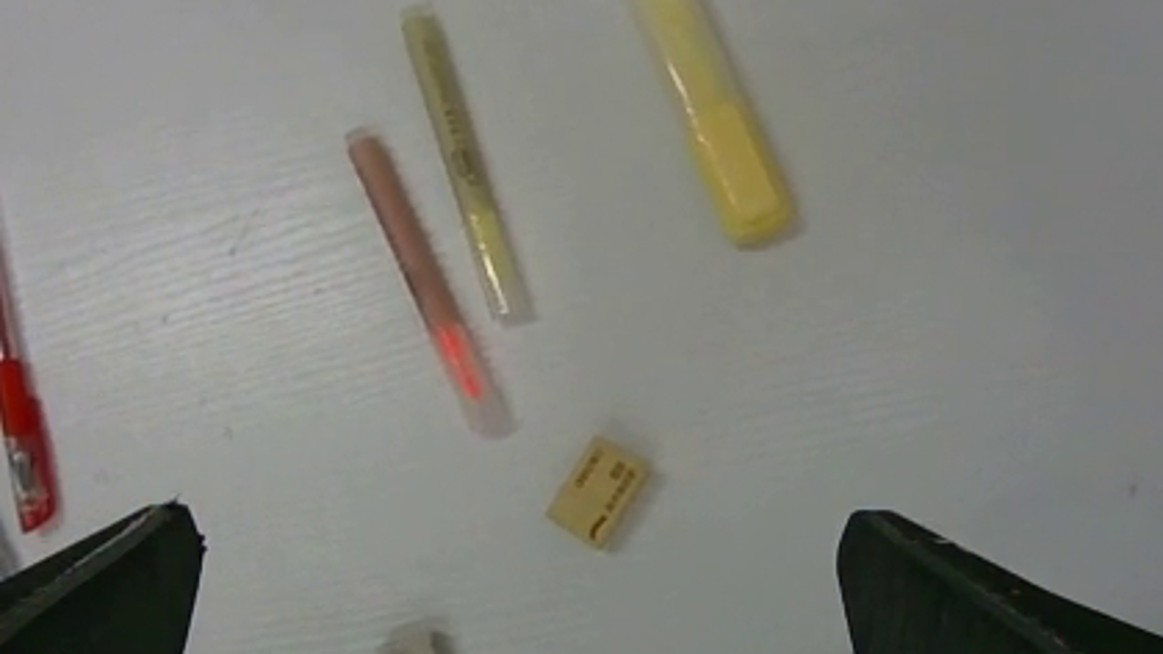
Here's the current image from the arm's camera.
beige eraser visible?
yes
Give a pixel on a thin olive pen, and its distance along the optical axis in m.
(463,164), 0.383 meters
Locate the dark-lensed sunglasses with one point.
not in this picture
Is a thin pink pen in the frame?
yes
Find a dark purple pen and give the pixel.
dark purple pen not visible
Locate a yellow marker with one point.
(707,95)
